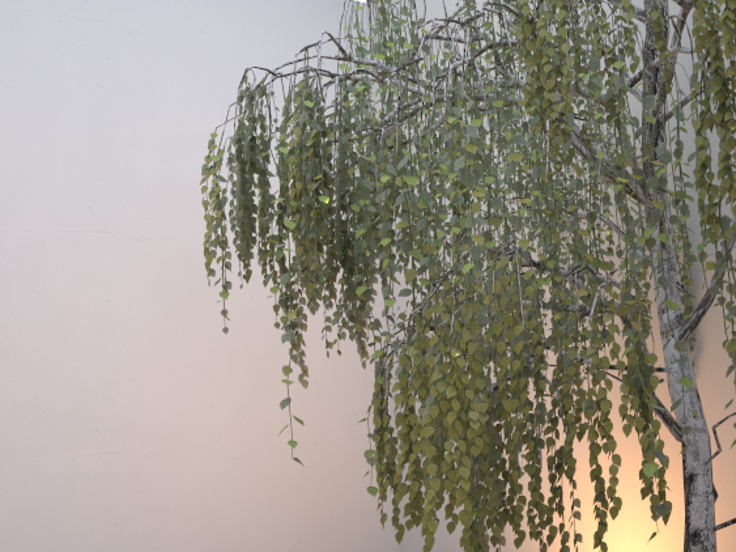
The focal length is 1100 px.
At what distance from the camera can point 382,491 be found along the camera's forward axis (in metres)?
2.50

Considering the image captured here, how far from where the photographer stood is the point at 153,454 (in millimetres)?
4601

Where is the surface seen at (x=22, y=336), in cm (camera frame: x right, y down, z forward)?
(-127, 23, 444)

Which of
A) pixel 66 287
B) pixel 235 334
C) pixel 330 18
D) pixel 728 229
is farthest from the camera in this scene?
pixel 330 18

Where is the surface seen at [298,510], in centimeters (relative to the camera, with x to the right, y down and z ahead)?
(-28, 102, 487)

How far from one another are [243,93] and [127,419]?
211 cm

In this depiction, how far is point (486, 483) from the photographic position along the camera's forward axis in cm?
211

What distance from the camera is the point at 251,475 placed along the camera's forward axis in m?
4.79

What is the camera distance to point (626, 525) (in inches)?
150

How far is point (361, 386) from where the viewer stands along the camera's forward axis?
513 cm

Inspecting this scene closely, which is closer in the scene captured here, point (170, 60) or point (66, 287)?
point (66, 287)

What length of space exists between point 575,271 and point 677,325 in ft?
2.83

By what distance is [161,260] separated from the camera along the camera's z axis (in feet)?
15.6

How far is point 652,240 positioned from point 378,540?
3305 mm

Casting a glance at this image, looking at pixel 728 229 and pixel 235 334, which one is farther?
pixel 235 334

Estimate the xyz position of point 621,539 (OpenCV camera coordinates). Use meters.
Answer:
(0.92, 0.95, 3.83)

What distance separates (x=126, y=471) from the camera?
4.54 m

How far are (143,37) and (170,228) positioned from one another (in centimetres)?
81

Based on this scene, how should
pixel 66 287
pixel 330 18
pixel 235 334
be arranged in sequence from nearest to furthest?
1. pixel 66 287
2. pixel 235 334
3. pixel 330 18

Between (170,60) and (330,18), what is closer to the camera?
(170,60)

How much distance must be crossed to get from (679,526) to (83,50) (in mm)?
3042

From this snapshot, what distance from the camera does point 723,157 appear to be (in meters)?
2.12

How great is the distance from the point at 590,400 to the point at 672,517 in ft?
5.99
